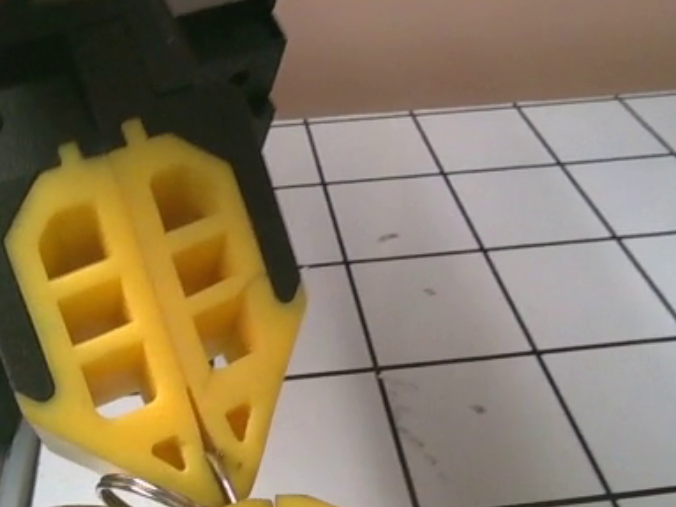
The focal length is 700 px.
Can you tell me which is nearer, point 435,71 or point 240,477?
point 240,477

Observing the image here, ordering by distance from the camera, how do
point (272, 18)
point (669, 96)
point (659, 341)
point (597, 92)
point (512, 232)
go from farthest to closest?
point (597, 92), point (669, 96), point (512, 232), point (659, 341), point (272, 18)

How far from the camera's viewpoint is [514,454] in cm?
38.5

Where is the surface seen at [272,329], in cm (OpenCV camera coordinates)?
(-1.1, 1.3, 11.8)

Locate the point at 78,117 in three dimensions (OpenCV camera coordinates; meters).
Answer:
(-0.041, -0.022, 0.108)

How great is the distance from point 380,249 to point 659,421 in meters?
0.207

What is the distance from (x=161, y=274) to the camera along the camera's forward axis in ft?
0.359

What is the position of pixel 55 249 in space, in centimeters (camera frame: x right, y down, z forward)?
(-4.5, -0.1, 10.8)

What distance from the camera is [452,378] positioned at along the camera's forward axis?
42.4 cm

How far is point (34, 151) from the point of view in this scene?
10.4cm

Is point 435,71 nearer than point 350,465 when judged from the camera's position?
No

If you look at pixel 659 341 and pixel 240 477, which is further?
pixel 659 341

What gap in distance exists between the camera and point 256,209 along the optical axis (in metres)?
0.119

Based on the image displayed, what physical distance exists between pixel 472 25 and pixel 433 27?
1.54 inches

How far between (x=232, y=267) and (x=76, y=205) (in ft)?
0.091

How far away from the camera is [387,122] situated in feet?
2.149

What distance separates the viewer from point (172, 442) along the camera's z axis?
0.359 feet

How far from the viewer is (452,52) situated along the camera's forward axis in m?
0.718

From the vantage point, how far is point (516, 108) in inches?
26.89

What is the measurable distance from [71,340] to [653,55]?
2.575 ft

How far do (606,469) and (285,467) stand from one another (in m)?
0.170

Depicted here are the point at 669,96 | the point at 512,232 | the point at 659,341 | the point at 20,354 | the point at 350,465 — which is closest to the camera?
the point at 20,354

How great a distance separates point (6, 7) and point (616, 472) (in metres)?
0.371
